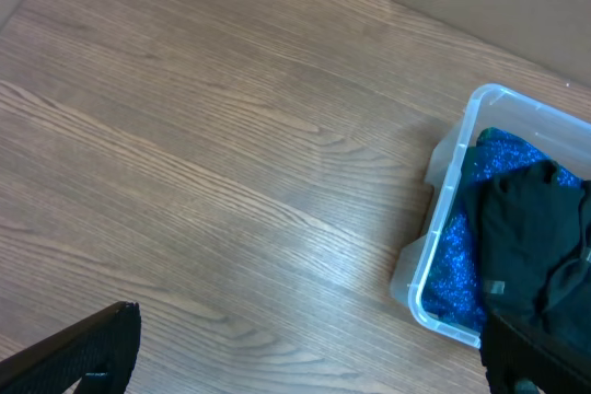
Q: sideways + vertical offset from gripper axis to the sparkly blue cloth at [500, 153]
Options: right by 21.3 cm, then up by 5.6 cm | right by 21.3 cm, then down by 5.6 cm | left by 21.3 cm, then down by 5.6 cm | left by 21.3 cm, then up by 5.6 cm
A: right by 21.3 cm, then down by 5.6 cm
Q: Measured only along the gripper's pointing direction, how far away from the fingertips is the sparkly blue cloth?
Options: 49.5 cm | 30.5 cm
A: 30.5 cm
